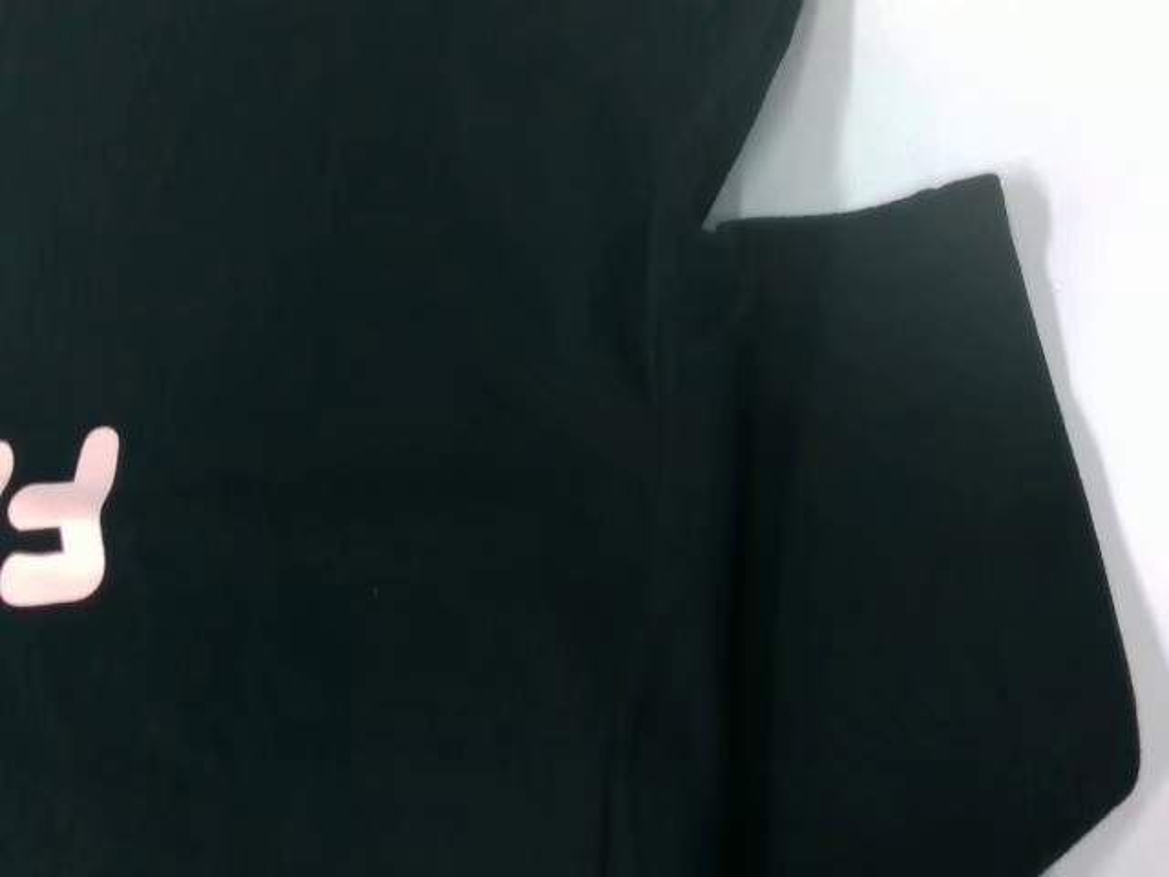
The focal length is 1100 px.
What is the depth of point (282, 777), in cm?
24.7
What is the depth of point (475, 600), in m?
0.243
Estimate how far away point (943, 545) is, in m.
0.211
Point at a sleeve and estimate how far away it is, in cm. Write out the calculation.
Location: (939, 720)
Endpoints: (743, 538), (1091, 522)
Size in the image = √((1091 - 743)² + (538 - 522)²) = 348 px
Real size ≈ 6.4 cm
Depth = focal length · real size / size in the image = 1100 · 6.4 / 348 = 20.2 cm
